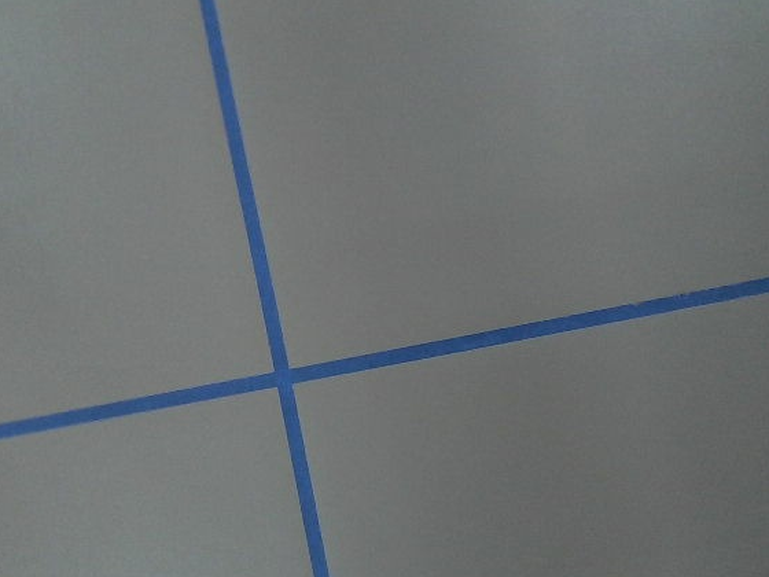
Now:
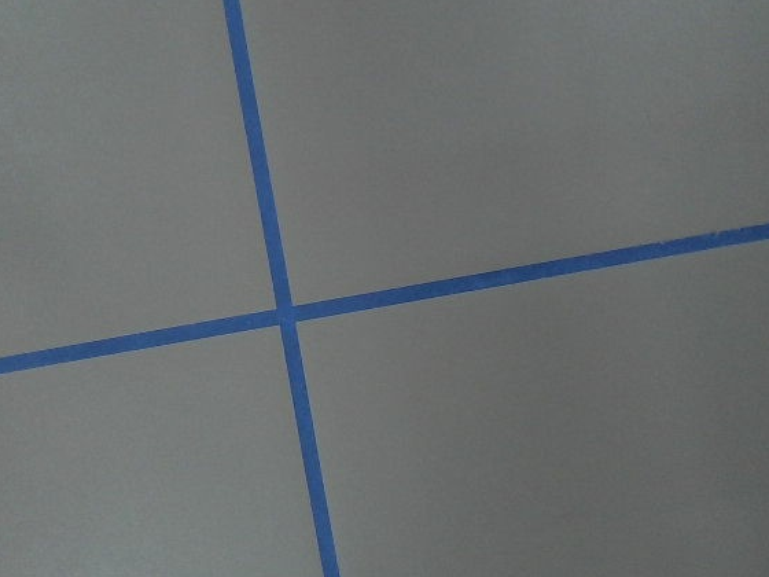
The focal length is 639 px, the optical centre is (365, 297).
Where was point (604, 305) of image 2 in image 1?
[582, 364]
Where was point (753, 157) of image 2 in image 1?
[716, 223]
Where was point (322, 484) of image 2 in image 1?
[319, 537]
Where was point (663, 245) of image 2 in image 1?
[636, 306]
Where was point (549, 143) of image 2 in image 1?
[527, 213]
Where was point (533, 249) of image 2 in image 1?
[514, 312]
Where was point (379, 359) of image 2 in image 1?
[372, 417]
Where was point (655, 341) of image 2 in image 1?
[631, 396]
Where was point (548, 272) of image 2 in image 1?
[529, 333]
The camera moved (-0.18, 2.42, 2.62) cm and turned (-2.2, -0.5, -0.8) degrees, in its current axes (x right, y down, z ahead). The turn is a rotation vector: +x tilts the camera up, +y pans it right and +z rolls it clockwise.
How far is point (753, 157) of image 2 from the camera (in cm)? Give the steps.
In image 1: (716, 223)
Lens distortion: small
With the camera's turn undone = (716, 223) rotated by (2.2, 0.5, 0.8) degrees = (726, 203)
Shift in y = 203 - 157 = 46 px
Pixels from centre = 203 - 297 = -94 px
Depth = (focal length · move down - pixels from centre · move ahead) / shift = (639 · 2.42 - (-94) · 2.62) / 46 = (1546.38 - (-246.28)) / 46 = 1792.66 / 46 = 39.0 cm
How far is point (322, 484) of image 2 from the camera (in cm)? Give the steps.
In image 1: (319, 537)
Lens distortion: small
With the camera's turn undone = (319, 537) rotated by (2.2, 0.5, 0.8) degrees = (322, 509)
Shift in y = 509 - 484 = 25 px
Pixels from centre = 509 - 297 = 212 px
Depth = (focal length · move down - pixels from centre · move ahead) / shift = (639 · 2.42 - 212 · 2.62) / 25 = (1546.38 - 555.44) / 25 = 990.94 / 25 = 39.6 cm
